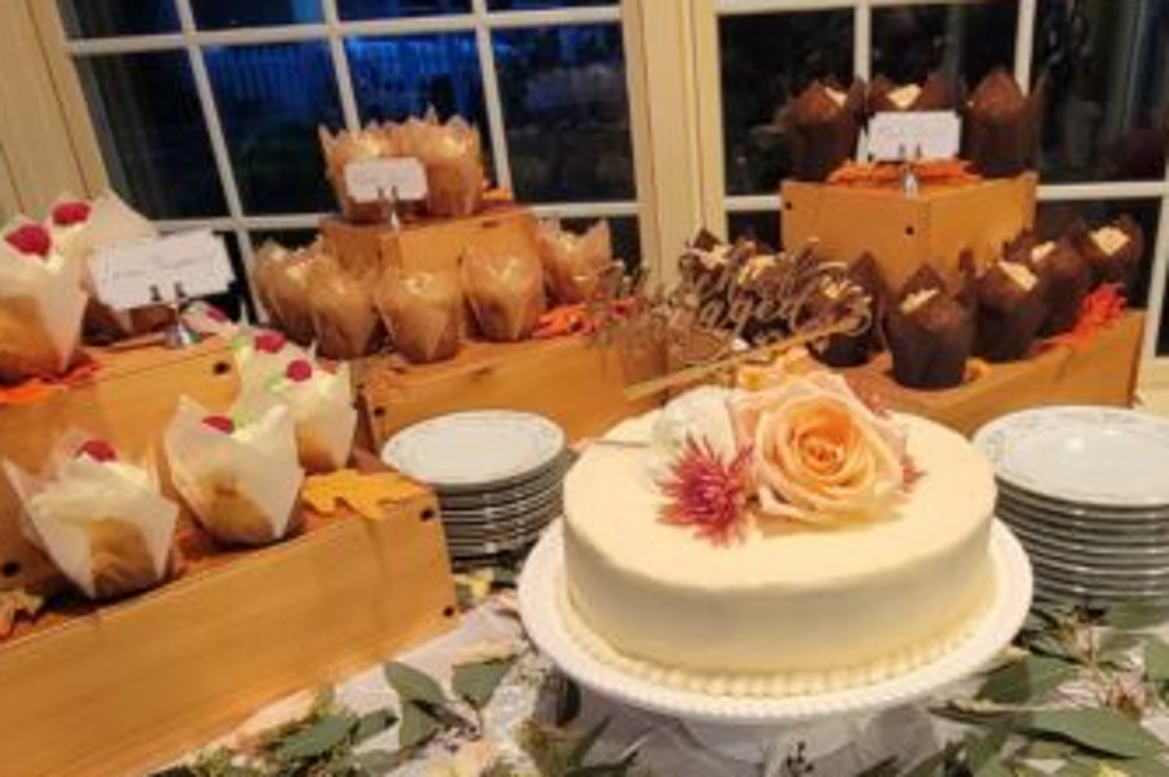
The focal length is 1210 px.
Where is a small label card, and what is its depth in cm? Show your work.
Position in the image: (162, 271)
Edge pixels: (92, 274), (229, 260)
Apparent span = √((229 − 92)² + (274 − 260)²) = 138 px
Physical span ≈ 8.9 cm
Depth = focal length × physical span ÷ apparent span = 1210 × 8.9 ÷ 138 = 78.0 cm
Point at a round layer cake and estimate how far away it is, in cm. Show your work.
Position in the image: (775, 575)
Edge pixels: (565, 579), (992, 572)
Apparent span = √((992 − 565)² + (579 − 572)²) = 427 px
Physical span ≈ 21.9 cm
Depth = focal length × physical span ÷ apparent span = 1210 × 21.9 ÷ 427 = 62.1 cm
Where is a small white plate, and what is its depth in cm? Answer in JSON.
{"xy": [1107, 456], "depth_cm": 83.7}
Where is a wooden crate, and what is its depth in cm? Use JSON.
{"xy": [148, 670], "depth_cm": 76.8}
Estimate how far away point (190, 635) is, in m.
0.777
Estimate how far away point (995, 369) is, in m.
0.913
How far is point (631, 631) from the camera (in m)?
0.637
